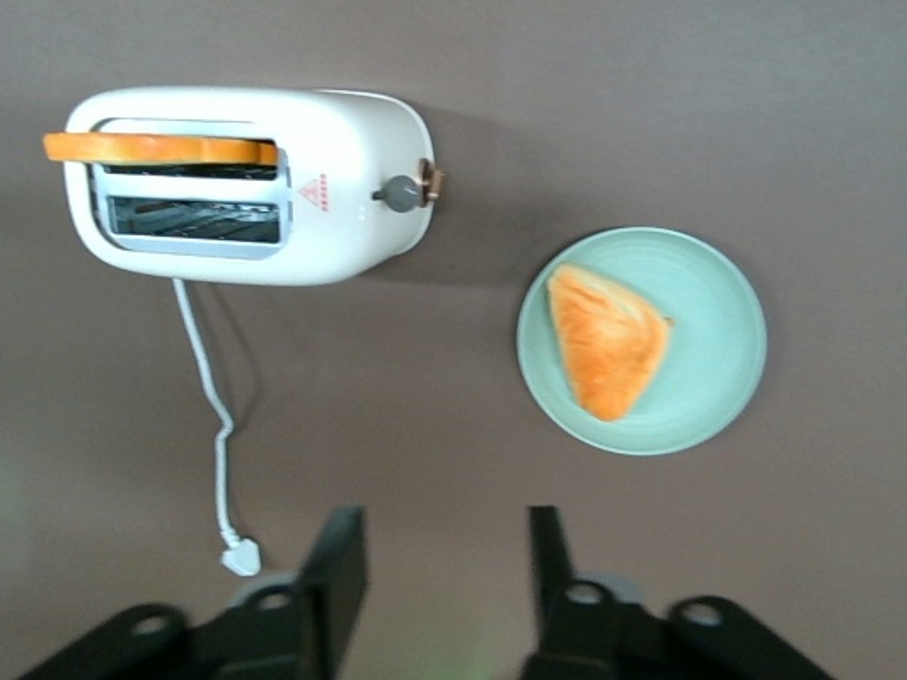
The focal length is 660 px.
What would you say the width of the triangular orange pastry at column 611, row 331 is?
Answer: The breadth of the triangular orange pastry at column 611, row 331 is about 10.2 cm.
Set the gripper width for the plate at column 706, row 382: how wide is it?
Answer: To fit around the plate at column 706, row 382, the fingers should spread 20.3 cm.
